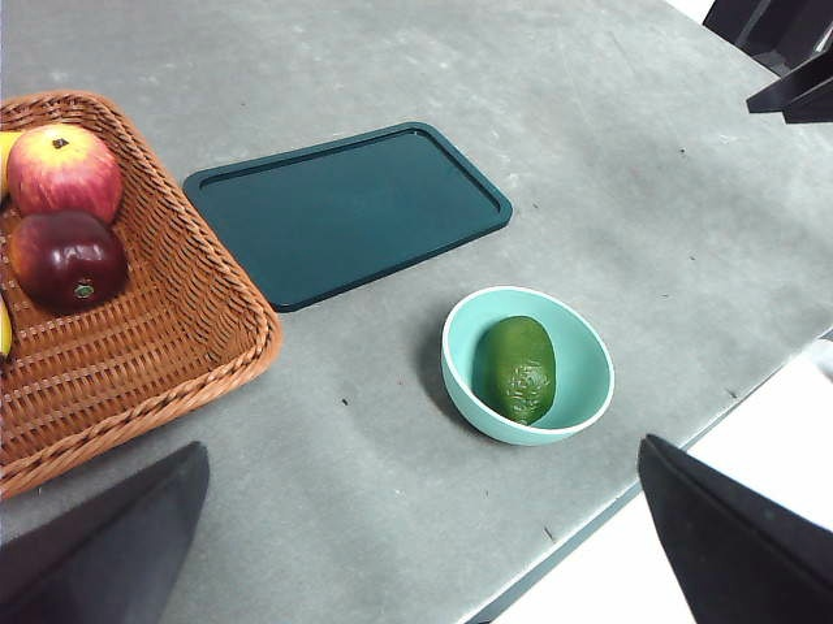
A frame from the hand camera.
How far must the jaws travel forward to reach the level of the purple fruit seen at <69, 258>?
Around 24.0 cm forward.
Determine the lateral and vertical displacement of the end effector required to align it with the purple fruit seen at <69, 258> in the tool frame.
The gripper should go 21.5 cm to the left and 2.3 cm down.
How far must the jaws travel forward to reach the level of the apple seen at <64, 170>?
Around 28.5 cm forward.
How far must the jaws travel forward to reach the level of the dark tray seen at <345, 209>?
Around 41.1 cm forward.
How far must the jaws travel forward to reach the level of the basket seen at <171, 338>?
Around 25.8 cm forward.
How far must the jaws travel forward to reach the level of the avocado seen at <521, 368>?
Around 25.4 cm forward.
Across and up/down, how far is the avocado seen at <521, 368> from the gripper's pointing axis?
The sideways and vertical offset from the gripper's axis to the avocado seen at <521, 368> is 6.3 cm to the right and 10.4 cm down.
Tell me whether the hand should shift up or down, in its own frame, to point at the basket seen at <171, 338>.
To aim directly at the basket seen at <171, 338>, the end effector must shift, in its own frame, down.
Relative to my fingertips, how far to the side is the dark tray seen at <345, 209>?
Close to 7.2 cm to the left.
